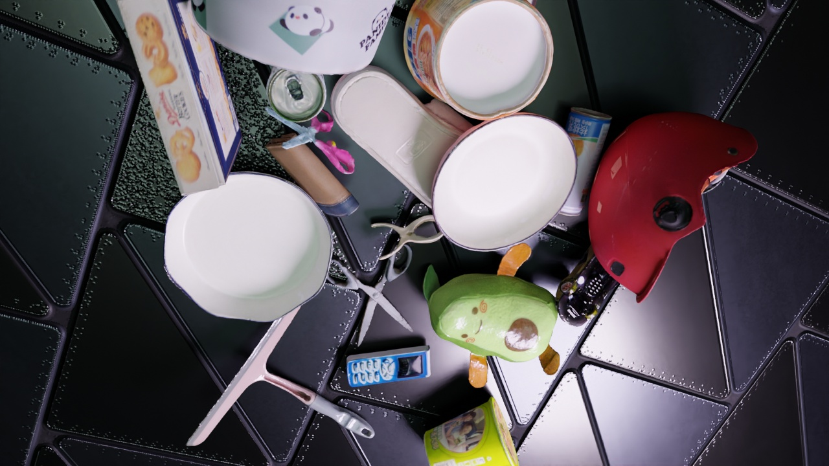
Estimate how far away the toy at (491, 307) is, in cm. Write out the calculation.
Edges: (519, 243), (552, 375)
Actual size across the view ≈ 19.2 cm
Size in the image = √((552 - 519)² + (375 - 243)²) = 136 px
Focal length ≈ 590 px
Depth = focal length · actual size / size in the image = 590 · 19.2 / 136 = 83.3 cm
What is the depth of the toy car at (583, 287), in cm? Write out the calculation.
Edges: (604, 268), (561, 319)
Actual size across the view ≈ 9.4 cm
Size in the image = √((604 - 561)² + (319 - 268)²) = 67 px
Depth = focal length · actual size / size in the image = 590 · 9.4 / 67 = 82.8 cm
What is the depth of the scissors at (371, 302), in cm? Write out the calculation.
Edges: (409, 246), (357, 346)
Actual size across the view ≈ 15.7 cm
Size in the image = √((409 - 357)² + (346 - 246)²) = 113 px
Depth = focal length · actual size / size in the image = 590 · 15.7 / 113 = 82.0 cm
